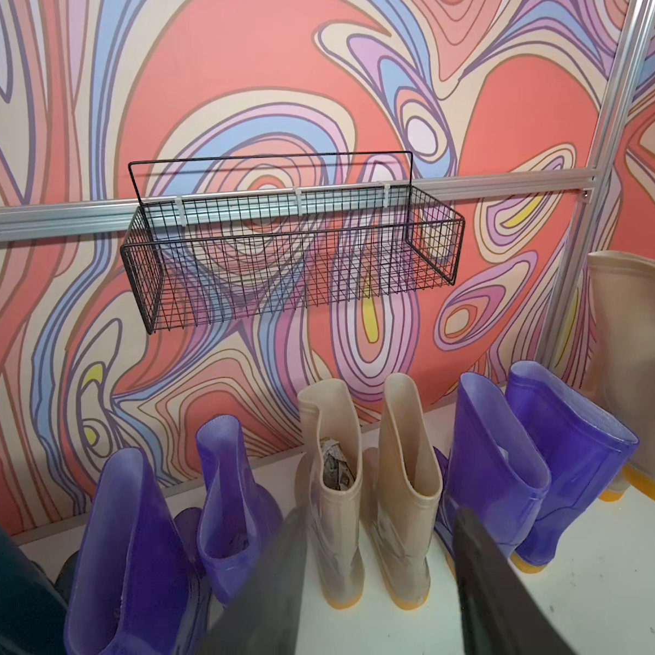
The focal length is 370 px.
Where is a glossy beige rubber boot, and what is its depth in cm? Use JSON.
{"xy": [401, 469], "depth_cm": 36.9}
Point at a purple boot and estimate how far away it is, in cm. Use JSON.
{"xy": [587, 444], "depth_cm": 41.8}
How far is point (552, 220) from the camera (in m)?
0.76
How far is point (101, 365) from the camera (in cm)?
53.9
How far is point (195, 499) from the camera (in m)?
0.63
